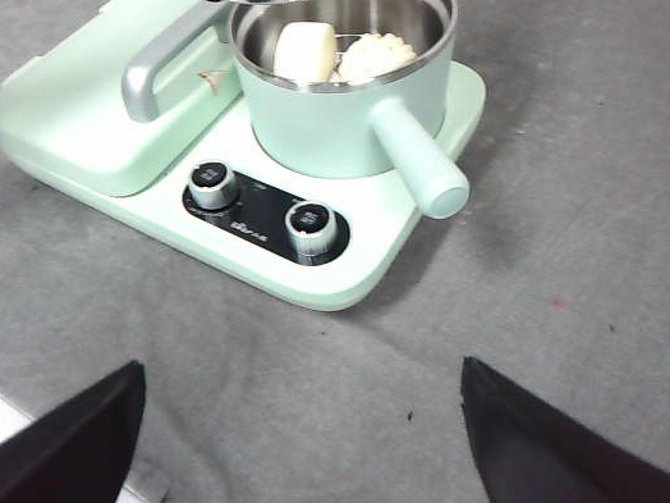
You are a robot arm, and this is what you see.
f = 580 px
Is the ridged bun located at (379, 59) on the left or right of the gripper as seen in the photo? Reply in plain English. To center on the ridged bun located at (379, 59), the arm must translate right.
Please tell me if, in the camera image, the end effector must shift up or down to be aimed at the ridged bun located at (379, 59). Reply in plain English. In this camera frame, the fingers aim at the ridged bun located at (379, 59) once they move up.
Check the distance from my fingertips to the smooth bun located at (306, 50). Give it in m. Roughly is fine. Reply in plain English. Distance from the fingertips to the smooth bun located at (306, 50): 0.33 m.
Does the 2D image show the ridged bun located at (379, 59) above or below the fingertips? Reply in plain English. The ridged bun located at (379, 59) appears above the fingertips in the 2D image.
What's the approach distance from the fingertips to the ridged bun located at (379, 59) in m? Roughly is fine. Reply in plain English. The approach-axis offset between the TCP and the ridged bun located at (379, 59) is 0.32 m.
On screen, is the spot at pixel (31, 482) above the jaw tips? No.
